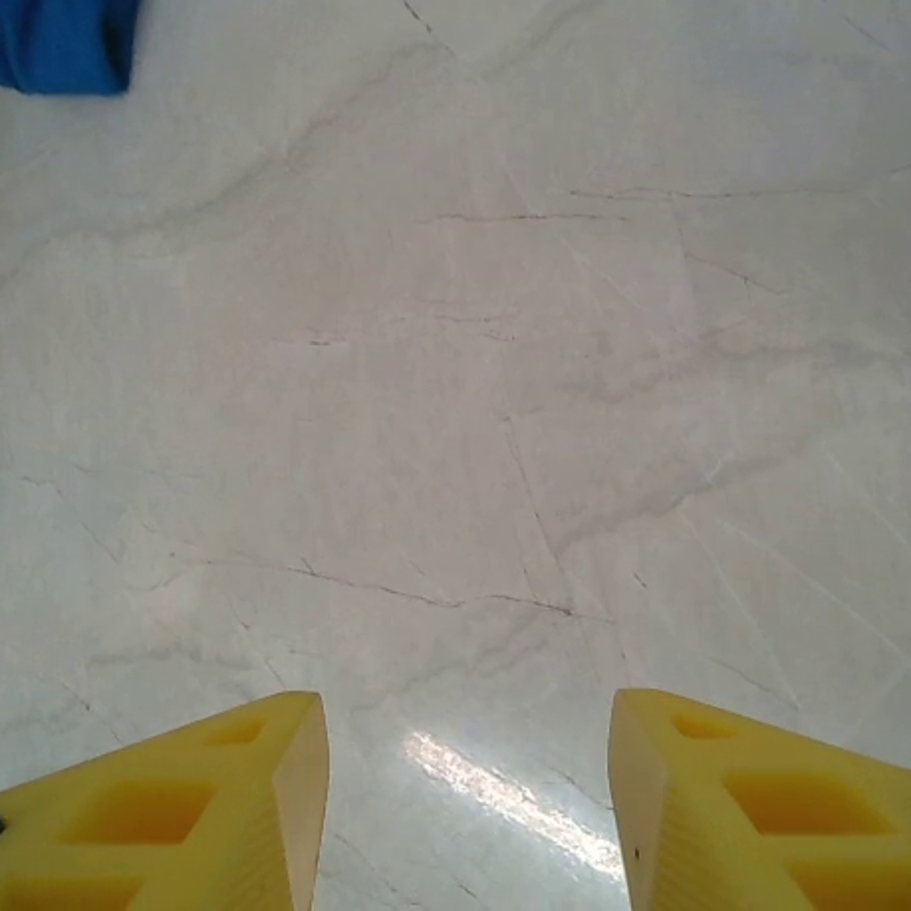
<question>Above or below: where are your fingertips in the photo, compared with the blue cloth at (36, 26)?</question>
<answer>below</answer>
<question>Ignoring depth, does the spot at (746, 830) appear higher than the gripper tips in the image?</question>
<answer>no</answer>
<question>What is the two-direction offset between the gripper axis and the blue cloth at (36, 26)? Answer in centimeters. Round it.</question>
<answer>left by 18 / up by 8</answer>
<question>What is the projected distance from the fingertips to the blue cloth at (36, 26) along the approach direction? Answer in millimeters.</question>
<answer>305</answer>
